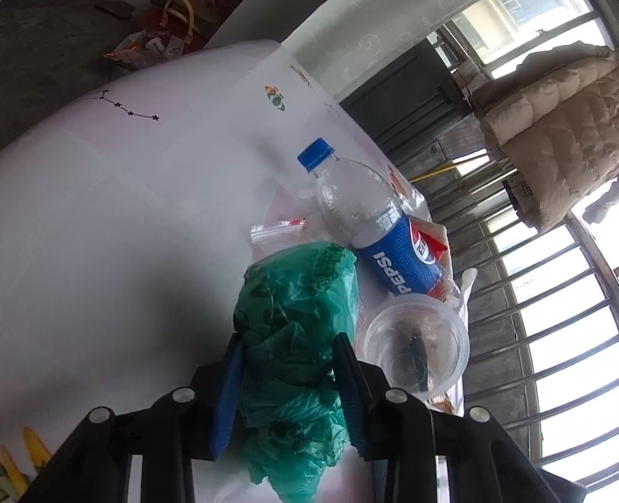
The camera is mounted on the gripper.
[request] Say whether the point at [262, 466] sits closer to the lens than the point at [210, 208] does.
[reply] yes
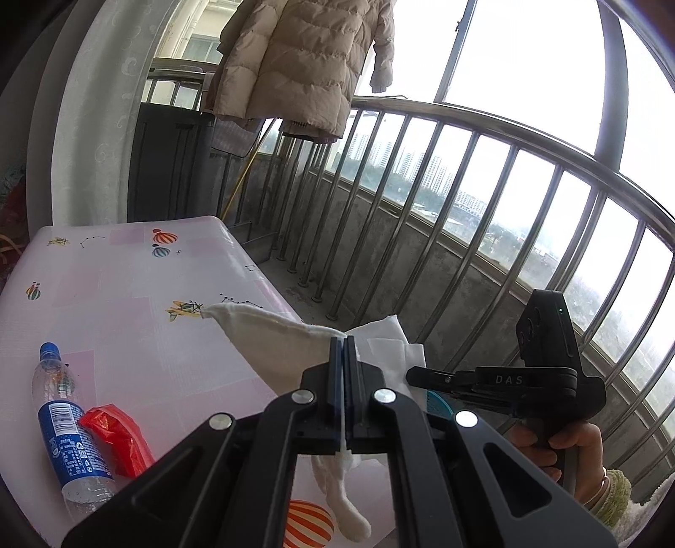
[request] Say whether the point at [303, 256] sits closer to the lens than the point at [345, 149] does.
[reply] no
